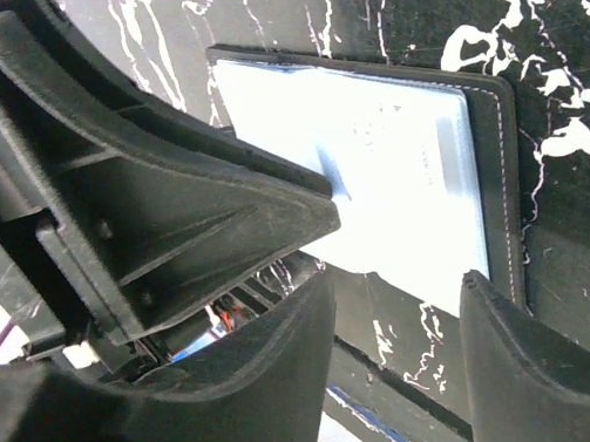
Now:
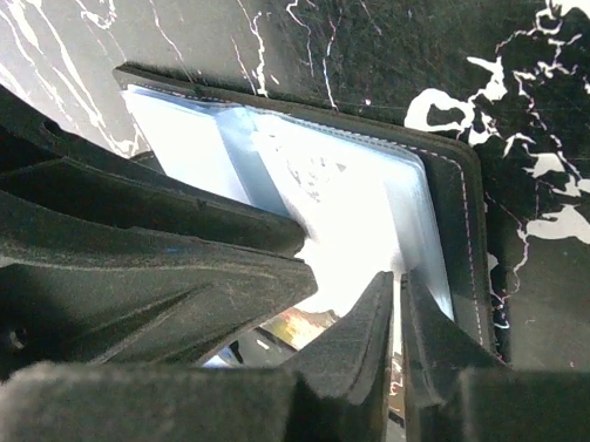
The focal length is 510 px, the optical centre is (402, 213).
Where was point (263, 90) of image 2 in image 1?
[327, 51]
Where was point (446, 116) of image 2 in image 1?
[475, 49]
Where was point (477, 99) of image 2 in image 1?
[500, 28]
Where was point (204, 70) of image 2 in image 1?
[280, 40]
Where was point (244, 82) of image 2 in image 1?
[312, 46]
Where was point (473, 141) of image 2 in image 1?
[496, 68]
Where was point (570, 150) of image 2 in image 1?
[573, 63]
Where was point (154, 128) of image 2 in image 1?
[231, 98]
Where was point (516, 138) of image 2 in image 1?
[531, 60]
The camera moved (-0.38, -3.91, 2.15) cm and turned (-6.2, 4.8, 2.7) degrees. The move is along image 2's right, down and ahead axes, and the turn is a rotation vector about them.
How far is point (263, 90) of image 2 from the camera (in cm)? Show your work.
Same point in image 1: (327, 51)
Lens distortion: small
Corrected for the turn = (327, 51) rotated by (6.2, -4.8, -2.7) degrees = (269, -11)
Shift in y = -11 − 90 = -101 px
Pixels from centre = -11 − 213 = -224 px
Depth = (focal length × move down − pixels from centre × move ahead) / shift = (510 × (-3.91) − (-224) × 2.15) / (-101) = (-1994.1 − (-481.6)) / (-101) = -1512.5 / (-101) = 15.0 cm
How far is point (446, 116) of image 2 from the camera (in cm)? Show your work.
Same point in image 1: (475, 49)
Lens distortion: small
Corrected for the turn = (475, 49) rotated by (6.2, -4.8, -2.7) degrees = (425, -15)
Shift in y = -15 − 116 = -131 px
Pixels from centre = -15 − 213 = -228 px
Depth = (focal length × move down − pixels from centre × move ahead) / shift = (510 × (-3.91) − (-228) × 2.15) / (-131) = (-1994.1 − (-490.2)) / (-131) = -1503.9 / (-131) = 11.5 cm
